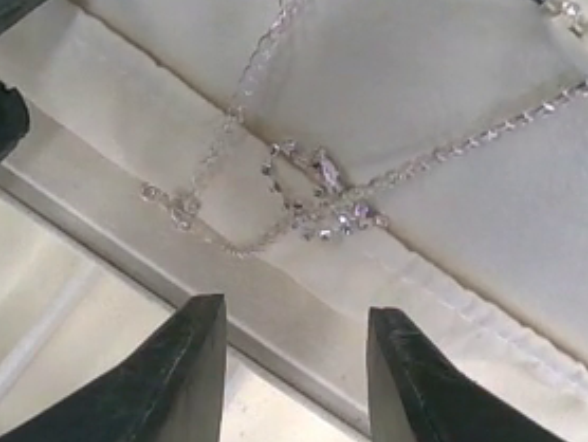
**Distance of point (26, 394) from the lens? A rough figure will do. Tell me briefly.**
Looks like 0.25 m.

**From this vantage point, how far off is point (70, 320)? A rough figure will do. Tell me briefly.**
Estimated at 0.25 m.

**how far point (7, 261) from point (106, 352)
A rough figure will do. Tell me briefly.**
Just about 0.04 m.

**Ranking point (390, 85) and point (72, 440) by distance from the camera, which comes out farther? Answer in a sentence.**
That would be point (390, 85).

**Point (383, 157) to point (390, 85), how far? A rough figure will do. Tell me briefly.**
Roughly 0.02 m.

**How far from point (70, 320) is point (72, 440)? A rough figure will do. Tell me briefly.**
Around 0.17 m, point to point.

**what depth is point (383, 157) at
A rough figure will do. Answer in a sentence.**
Point (383, 157) sits about 0.15 m away.

